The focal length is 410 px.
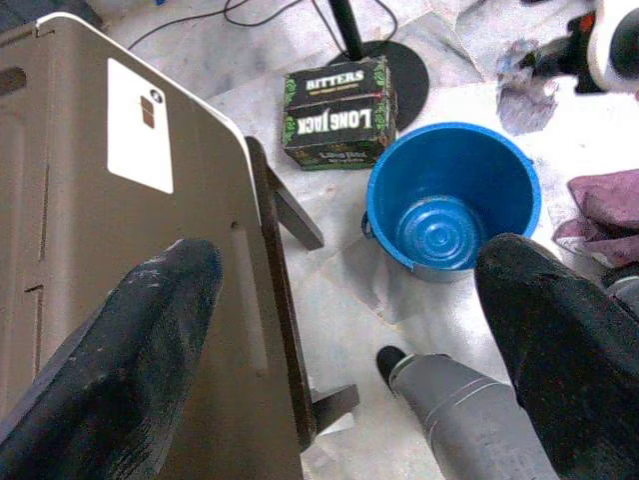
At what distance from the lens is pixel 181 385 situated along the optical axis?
7.9 cm

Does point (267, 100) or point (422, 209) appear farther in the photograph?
point (267, 100)

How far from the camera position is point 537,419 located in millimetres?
77

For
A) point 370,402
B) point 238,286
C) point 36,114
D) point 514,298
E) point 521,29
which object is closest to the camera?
point 514,298

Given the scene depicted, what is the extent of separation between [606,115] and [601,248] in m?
0.329

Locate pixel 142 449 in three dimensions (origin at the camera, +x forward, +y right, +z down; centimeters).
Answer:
(6.6, -2.9, 3.4)

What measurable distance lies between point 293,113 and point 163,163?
59.4cm

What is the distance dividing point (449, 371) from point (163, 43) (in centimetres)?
118.5

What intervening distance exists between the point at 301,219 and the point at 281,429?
0.459 metres

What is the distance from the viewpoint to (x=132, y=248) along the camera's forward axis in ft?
0.824

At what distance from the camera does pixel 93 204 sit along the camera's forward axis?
0.778 ft

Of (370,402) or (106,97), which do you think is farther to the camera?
(370,402)

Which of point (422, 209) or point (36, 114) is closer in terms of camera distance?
point (36, 114)

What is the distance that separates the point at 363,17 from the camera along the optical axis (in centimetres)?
103.0

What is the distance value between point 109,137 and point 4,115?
7.6 centimetres

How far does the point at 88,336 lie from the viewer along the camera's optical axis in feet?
0.202

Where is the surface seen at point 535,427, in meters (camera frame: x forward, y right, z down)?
(0.077, 0.041, 0.036)

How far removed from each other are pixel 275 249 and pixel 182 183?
0.191m

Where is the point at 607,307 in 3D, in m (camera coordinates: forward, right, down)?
(0.067, 0.047, 0.011)

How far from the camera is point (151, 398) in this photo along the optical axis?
66 millimetres

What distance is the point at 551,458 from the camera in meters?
0.073

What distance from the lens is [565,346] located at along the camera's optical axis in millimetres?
68

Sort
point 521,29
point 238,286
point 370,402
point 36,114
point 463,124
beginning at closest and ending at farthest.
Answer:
1. point 36,114
2. point 238,286
3. point 463,124
4. point 370,402
5. point 521,29
